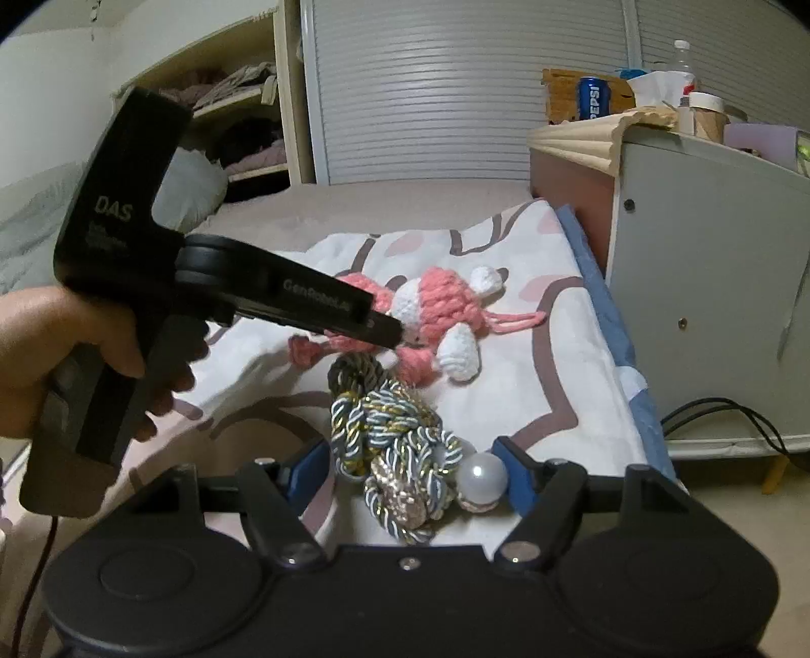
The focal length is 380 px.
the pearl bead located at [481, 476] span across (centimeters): 1.7
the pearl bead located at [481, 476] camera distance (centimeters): 11.2
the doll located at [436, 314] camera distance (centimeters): 21.7
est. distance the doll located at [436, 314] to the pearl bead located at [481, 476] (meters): 0.121
